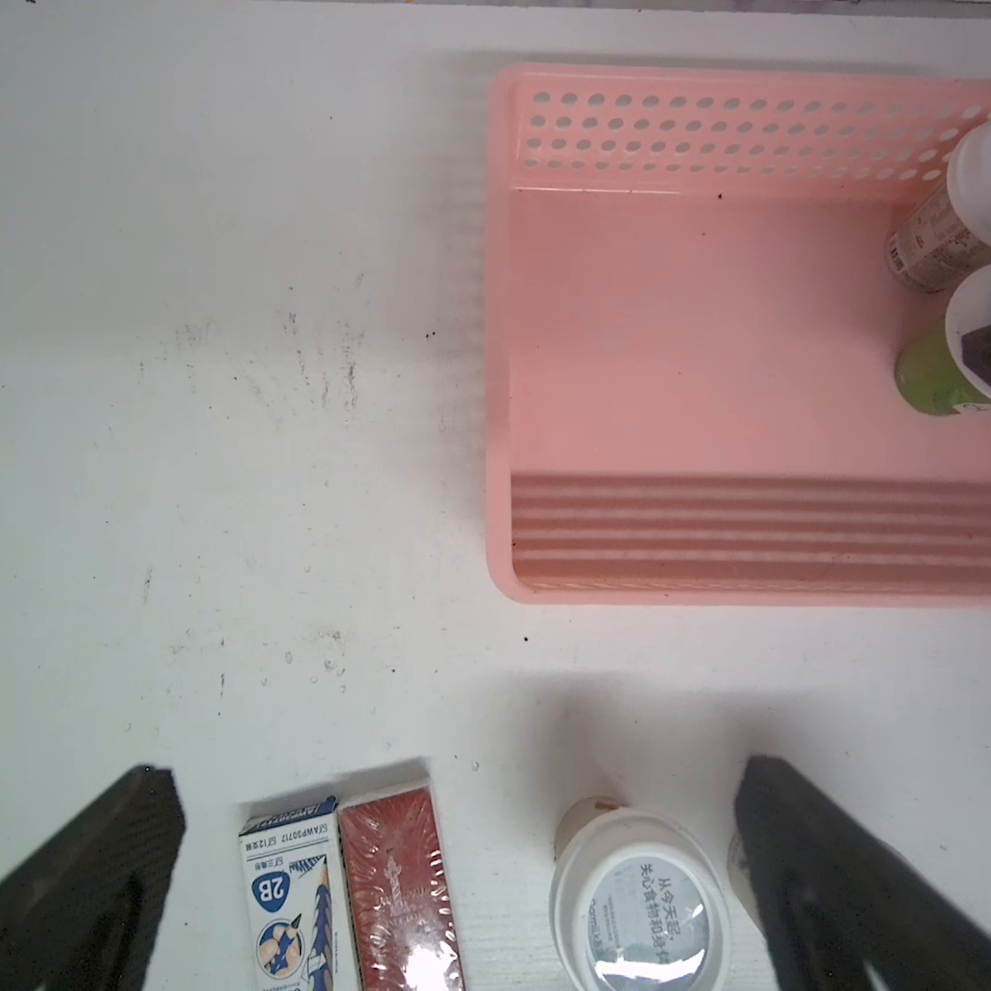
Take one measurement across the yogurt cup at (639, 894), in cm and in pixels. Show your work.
Actual size ~ 6.7 cm
Edge pixels: (550, 894), (722, 894)
Apparent size = 722 - 550 = 172 px
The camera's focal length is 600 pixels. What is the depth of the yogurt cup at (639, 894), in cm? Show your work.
Distance from the camera = focal length * actual size / apparent size = 600 * 6.7 / 172 = 23.4 cm
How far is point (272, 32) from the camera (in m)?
0.41
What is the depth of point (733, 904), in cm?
30.0
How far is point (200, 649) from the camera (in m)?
0.32
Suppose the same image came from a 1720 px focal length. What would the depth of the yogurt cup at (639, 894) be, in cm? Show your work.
Distance from the camera = focal length * actual size / apparent size = 1720 * 6.7 / 172 = 67.0 cm
